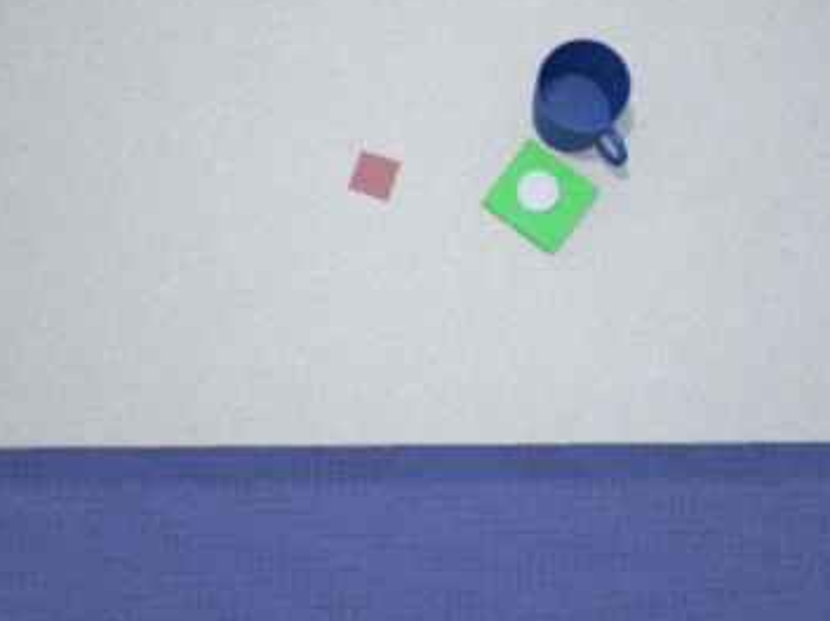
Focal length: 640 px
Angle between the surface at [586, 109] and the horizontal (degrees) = 0 deg
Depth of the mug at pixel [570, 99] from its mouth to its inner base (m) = 0.082 m
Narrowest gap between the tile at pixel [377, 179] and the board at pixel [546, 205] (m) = 0.100 m
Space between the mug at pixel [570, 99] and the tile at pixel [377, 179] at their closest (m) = 0.154 m
